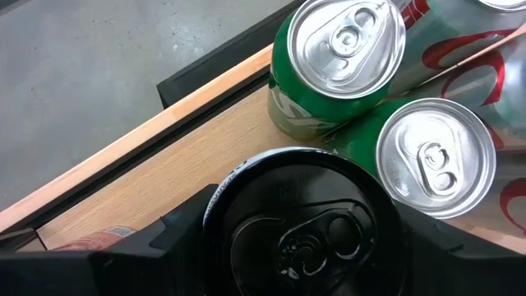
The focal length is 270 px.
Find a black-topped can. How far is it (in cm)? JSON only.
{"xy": [304, 233], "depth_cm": 7.2}
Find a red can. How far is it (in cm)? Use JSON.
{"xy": [482, 85], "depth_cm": 14.5}
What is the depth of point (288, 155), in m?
0.076
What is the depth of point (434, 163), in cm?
11.7
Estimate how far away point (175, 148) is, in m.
0.236
